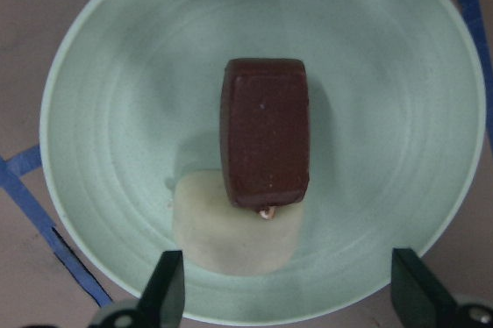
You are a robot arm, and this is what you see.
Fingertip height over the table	6.1 cm
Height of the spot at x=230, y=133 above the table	4.7 cm
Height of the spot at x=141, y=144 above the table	0.0 cm
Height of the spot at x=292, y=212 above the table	3.5 cm
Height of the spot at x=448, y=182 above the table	2.0 cm
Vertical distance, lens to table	18.8 cm
